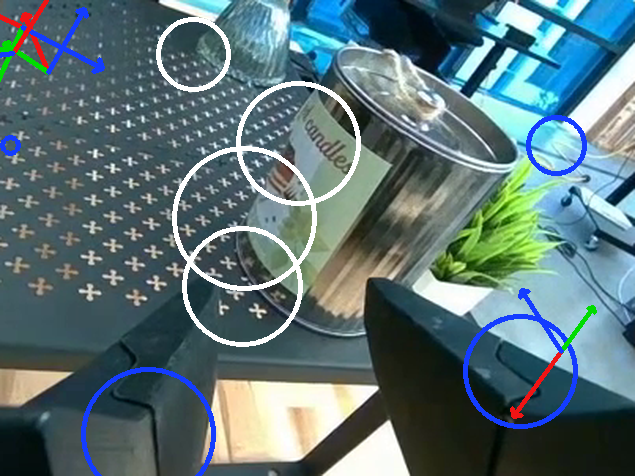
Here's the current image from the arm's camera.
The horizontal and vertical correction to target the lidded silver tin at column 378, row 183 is 3.0 cm to the right and 0.5 cm up.
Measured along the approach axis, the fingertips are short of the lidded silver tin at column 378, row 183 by 6.2 cm.
